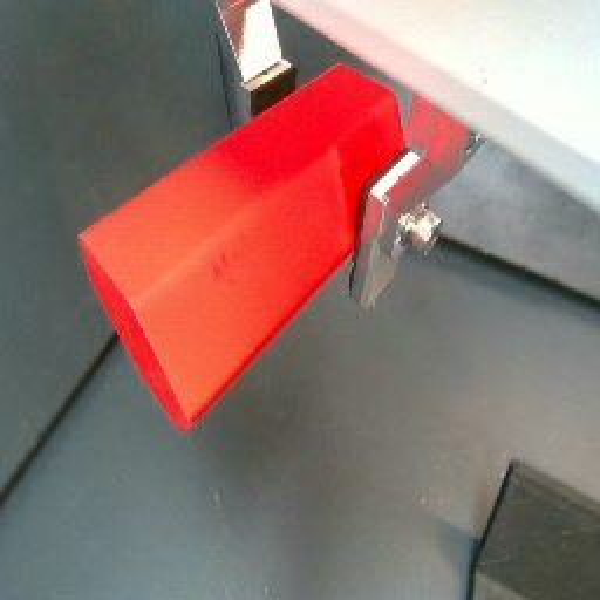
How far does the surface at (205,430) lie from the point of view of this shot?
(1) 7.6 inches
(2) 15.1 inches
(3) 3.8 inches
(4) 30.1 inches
(1) 7.6 inches
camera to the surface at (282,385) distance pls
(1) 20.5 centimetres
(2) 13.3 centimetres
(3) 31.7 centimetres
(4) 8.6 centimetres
(1) 20.5 centimetres
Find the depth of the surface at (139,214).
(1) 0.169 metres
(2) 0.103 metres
(2) 0.103 metres
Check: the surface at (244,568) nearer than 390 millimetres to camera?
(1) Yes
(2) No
(1) Yes
